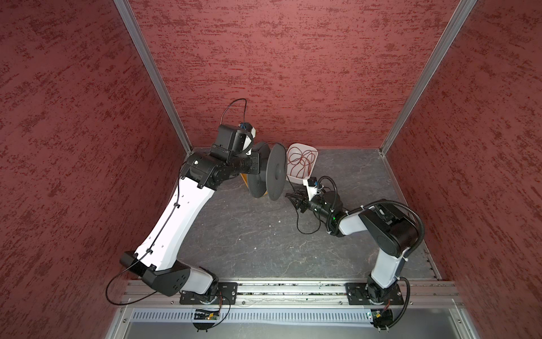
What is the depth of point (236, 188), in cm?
105.7
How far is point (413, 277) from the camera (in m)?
0.81
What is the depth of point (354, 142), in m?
1.24
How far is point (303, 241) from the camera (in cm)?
89.0
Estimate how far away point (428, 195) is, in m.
0.91
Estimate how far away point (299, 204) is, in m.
0.82
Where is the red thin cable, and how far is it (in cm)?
(305, 157), 117.8 cm
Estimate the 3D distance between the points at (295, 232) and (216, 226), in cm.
36.1
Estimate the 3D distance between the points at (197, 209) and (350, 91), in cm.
87.1
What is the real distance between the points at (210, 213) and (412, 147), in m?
1.04
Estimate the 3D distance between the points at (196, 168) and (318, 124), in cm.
83.0
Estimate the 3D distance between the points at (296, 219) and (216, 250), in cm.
37.5
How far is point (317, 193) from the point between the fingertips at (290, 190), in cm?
13.1
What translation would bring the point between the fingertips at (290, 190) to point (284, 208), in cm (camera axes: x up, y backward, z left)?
-9.8, -10.6, 2.0
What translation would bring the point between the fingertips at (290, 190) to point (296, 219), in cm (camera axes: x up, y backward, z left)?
-14.3, -6.7, -3.4
